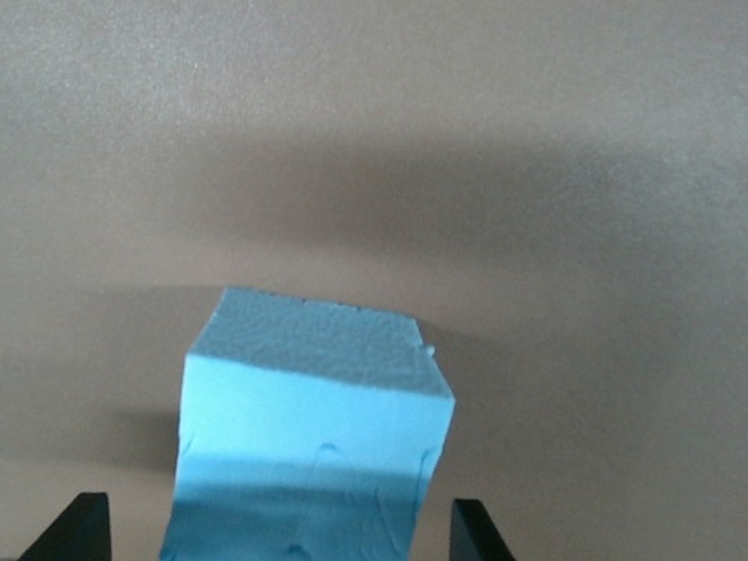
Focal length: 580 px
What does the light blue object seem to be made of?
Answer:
Foam, by the look of it
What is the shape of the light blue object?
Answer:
A block, roughly a cube
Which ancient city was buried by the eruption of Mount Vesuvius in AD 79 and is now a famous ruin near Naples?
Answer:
The city was Pompeii.
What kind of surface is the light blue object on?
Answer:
It is on a plain, smooth greyish-brown surface with soft shadows across it.
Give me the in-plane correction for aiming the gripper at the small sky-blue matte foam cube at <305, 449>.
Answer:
right: 0.3 in / up: 1.3 in
